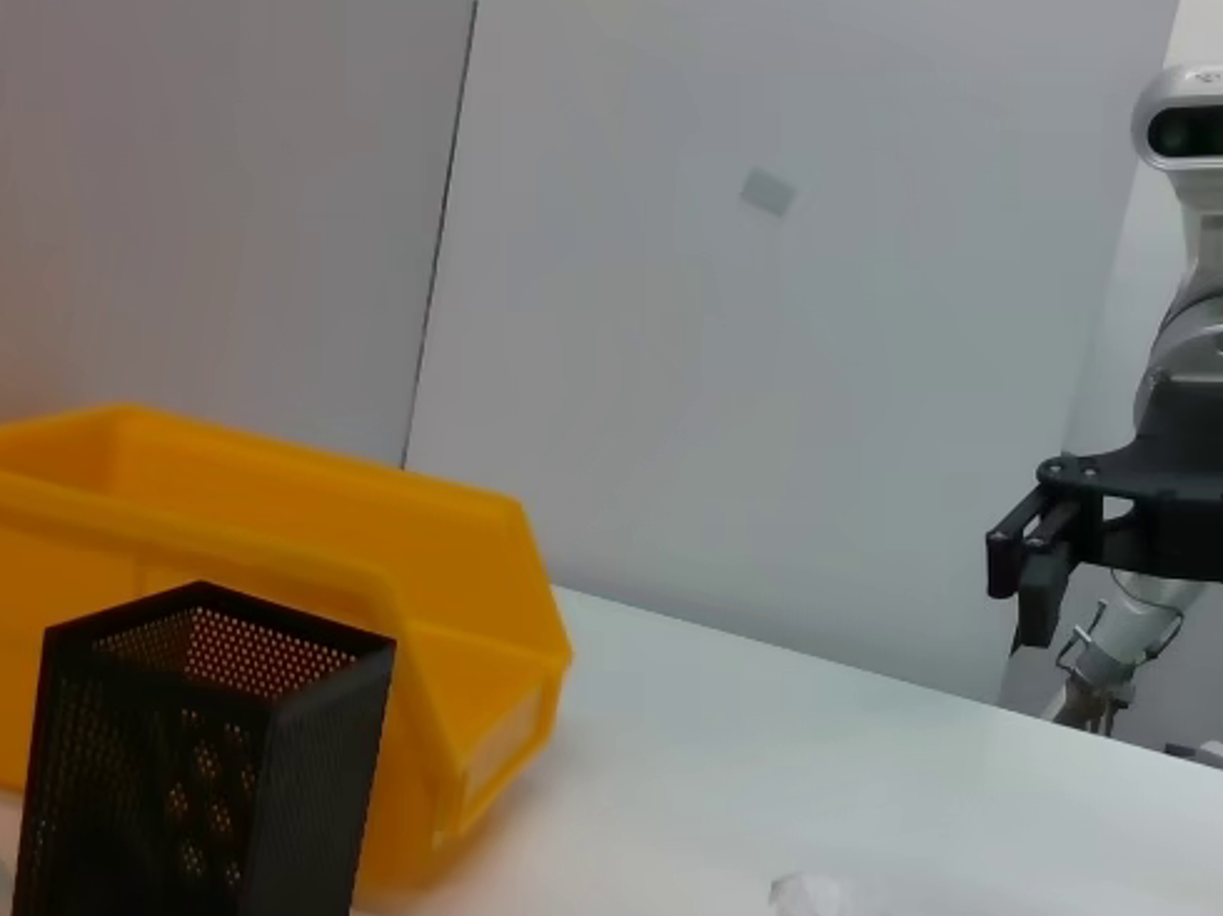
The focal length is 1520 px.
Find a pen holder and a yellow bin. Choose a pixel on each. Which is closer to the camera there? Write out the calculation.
Pen holder: at (205, 742), depth ~ 40.4 cm
Yellow bin: at (61, 517), depth ~ 51.2 cm
Comparison: 40.4 < 51.2
Answer: pen holder
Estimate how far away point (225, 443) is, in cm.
63.1
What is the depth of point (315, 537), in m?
0.629
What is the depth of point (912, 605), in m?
0.928
